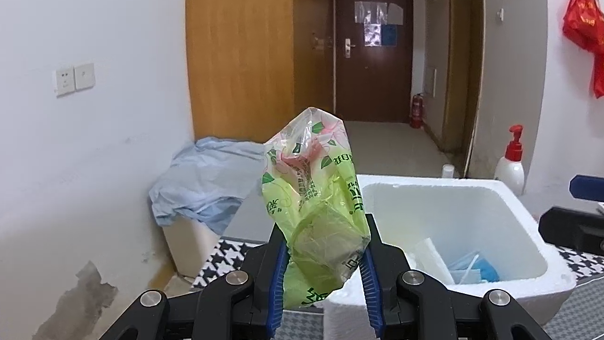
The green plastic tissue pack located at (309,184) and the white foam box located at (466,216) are 24.1 cm apart.
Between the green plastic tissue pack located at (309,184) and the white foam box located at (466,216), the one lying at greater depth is the white foam box.
